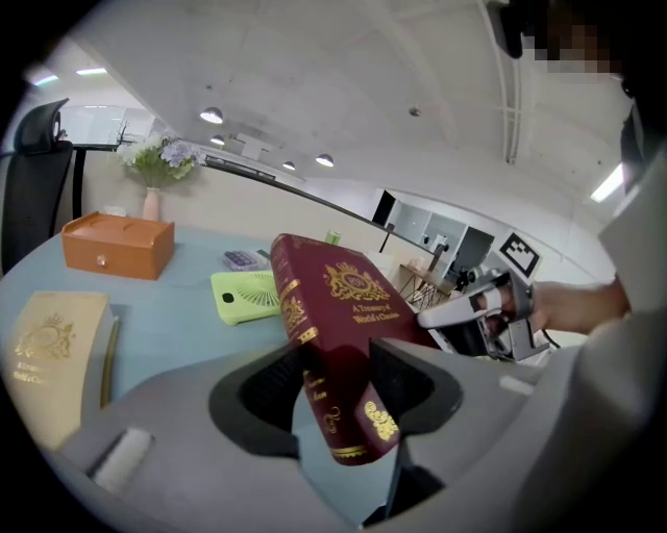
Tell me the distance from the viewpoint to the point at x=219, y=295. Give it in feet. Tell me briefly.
Somewhere near 0.7 ft.

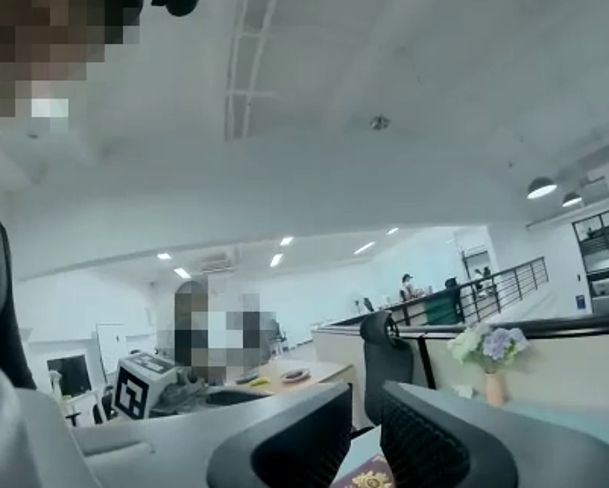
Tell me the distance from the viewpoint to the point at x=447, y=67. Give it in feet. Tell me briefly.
Somewhere near 6.5 ft.

